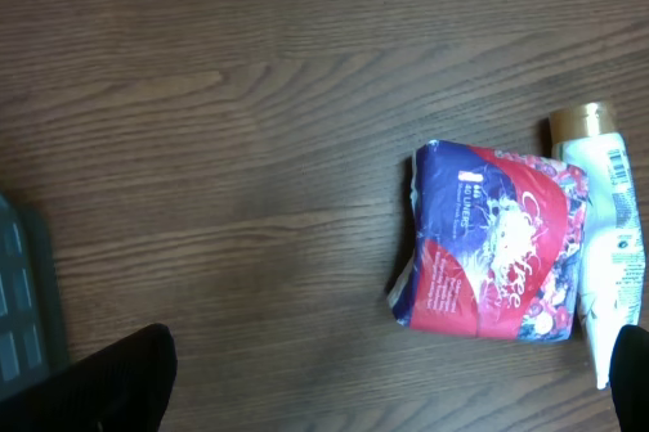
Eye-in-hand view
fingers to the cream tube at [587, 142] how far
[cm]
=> 27 centimetres.
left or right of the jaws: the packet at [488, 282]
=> Right.
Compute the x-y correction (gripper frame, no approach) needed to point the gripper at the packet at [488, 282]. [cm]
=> 7 centimetres right, 10 centimetres down.
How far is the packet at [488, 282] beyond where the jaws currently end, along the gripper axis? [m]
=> 0.16 metres.
